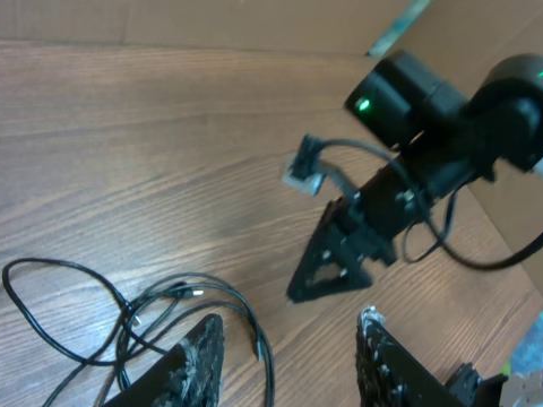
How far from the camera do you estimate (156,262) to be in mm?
483

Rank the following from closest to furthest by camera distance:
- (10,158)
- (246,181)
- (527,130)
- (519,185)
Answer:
1. (527,130)
2. (10,158)
3. (246,181)
4. (519,185)

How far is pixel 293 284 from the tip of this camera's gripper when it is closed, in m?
0.25

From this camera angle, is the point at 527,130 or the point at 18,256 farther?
the point at 18,256

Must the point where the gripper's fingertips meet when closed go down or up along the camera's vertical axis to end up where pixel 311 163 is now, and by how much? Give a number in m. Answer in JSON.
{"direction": "up", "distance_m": 0.070}

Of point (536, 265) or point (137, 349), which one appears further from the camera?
point (536, 265)

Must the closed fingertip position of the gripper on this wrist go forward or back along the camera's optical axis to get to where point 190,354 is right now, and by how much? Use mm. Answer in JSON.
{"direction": "back", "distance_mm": 24}

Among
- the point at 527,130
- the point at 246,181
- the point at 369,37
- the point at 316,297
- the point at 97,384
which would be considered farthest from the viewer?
the point at 369,37

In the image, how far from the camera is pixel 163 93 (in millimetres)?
624

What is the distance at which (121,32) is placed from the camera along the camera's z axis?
61.4 cm

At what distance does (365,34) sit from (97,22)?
2.156ft

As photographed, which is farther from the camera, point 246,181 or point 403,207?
point 246,181

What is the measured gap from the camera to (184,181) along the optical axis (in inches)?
22.11

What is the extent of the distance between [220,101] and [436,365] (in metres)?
0.60

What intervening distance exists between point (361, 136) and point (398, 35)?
40.2cm

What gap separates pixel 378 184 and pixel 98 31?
522mm

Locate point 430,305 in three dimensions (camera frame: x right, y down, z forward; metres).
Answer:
(0.301, 0.194, 0.674)

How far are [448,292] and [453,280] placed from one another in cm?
3.6

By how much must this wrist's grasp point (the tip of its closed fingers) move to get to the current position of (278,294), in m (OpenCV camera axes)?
(0.006, 0.100, 0.445)

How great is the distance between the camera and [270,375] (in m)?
0.48

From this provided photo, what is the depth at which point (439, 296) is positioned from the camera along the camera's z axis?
69.7 centimetres

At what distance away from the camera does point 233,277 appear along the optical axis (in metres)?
0.52

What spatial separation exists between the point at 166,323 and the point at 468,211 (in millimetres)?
774

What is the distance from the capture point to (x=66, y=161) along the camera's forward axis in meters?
0.49

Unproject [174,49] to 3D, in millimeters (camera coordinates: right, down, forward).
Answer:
(-176, -284, 687)

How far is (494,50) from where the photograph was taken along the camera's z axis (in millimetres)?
841

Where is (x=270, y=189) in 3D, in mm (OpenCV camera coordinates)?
(0, -24, 631)
